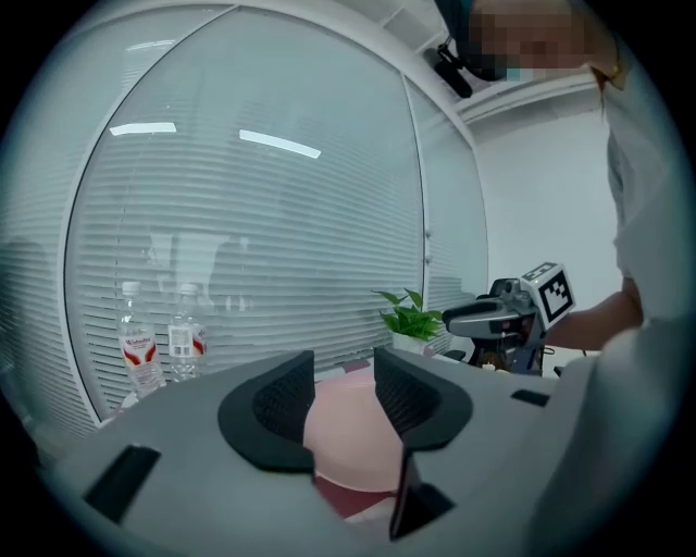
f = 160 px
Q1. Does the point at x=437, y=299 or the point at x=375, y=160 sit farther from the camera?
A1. The point at x=437, y=299.

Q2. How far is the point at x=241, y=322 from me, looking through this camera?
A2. About 31.5 cm.

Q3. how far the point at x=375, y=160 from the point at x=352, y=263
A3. About 37.7 cm.

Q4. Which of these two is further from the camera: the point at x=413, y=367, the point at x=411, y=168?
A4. The point at x=411, y=168.

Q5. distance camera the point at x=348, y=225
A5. About 45.3 cm.

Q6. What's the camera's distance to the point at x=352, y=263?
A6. About 46.6 cm.

